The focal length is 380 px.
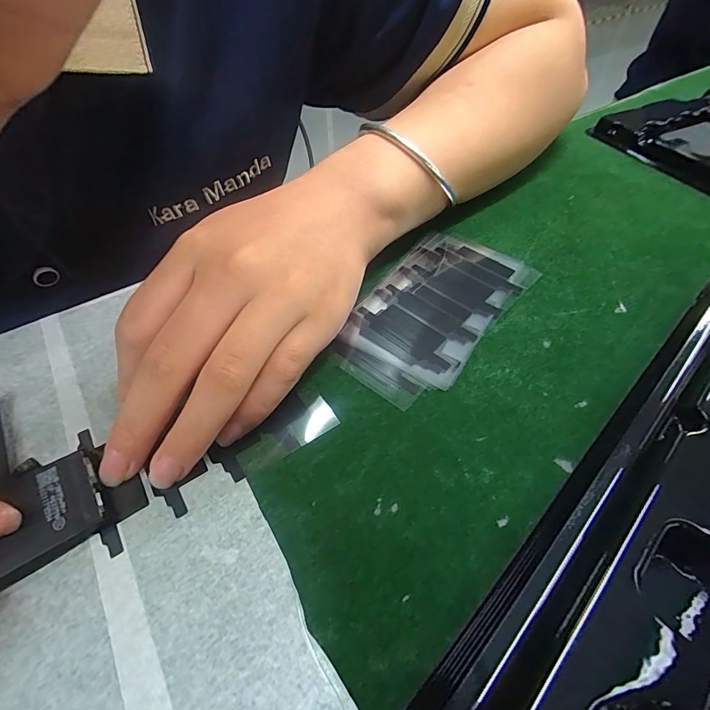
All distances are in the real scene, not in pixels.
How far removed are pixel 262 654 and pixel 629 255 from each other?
24.7cm

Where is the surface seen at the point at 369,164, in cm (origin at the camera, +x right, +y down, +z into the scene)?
(0.7, -8.8, 17.6)

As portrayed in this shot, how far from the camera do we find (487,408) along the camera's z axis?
0.153 m

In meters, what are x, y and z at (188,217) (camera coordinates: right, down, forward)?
(-0.089, -0.074, 0.205)

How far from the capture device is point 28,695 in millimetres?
101

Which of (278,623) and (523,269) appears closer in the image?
(278,623)

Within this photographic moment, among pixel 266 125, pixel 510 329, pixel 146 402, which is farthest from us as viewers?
pixel 266 125

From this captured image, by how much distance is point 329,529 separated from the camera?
12.5 centimetres

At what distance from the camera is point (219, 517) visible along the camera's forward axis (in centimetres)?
12.8

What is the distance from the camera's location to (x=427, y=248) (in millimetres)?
212

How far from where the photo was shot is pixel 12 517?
11.7 cm

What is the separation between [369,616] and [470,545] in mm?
38

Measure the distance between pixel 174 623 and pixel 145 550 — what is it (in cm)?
2.4

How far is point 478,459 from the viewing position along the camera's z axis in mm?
139

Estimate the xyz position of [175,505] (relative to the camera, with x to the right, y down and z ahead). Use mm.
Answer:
(-62, 52, 130)

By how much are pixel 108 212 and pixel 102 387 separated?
0.098 m

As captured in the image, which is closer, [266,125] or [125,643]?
[125,643]

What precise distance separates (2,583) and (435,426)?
146mm

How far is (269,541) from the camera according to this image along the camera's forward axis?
0.404ft

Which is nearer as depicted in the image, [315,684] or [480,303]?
[315,684]

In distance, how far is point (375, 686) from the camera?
0.101m

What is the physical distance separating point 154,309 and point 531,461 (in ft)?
0.477

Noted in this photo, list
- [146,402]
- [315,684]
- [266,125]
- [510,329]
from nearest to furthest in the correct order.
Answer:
[315,684], [146,402], [510,329], [266,125]
